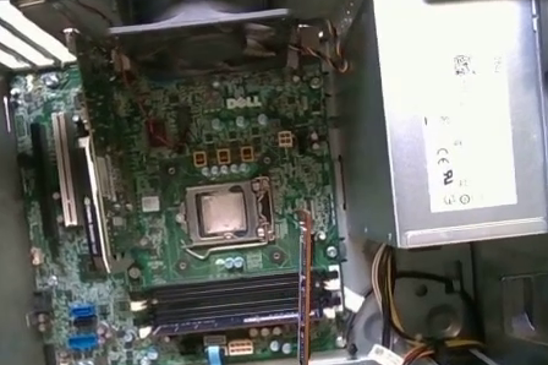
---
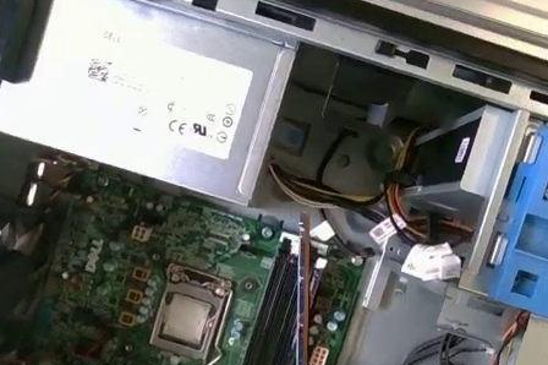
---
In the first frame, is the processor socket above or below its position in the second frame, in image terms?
above
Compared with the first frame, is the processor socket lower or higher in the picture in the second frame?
lower
